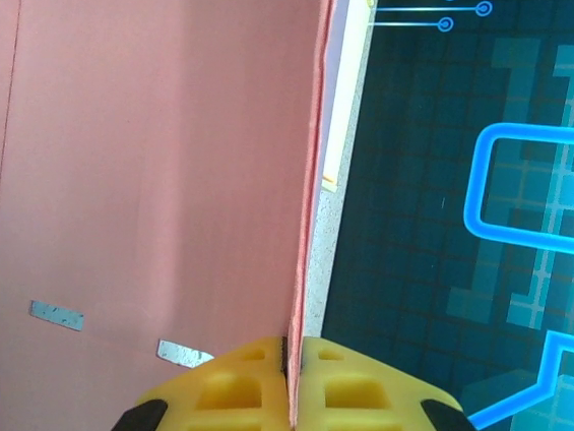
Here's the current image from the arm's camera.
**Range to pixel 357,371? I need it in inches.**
2.8 in

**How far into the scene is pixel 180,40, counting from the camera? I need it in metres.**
0.128 m

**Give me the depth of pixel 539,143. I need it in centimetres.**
43.1 cm

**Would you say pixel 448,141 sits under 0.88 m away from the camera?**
Yes

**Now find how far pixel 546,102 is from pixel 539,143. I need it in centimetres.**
4.6 cm

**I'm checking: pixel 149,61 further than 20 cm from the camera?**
No

